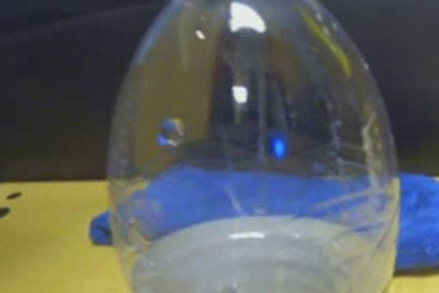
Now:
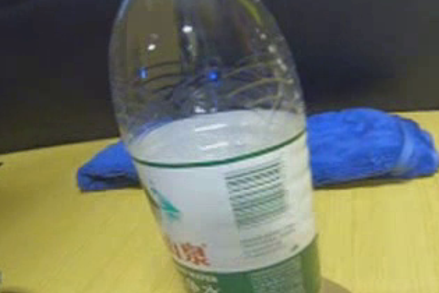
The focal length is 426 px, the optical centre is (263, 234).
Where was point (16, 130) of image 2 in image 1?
[40, 158]
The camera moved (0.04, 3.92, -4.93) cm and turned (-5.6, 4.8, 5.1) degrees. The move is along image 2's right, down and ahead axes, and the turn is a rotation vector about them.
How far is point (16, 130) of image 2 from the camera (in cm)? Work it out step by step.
Match in image 1: (40, 158)
Lens distortion: too large to triangulate
Depth by eye ≈ 59.5 cm
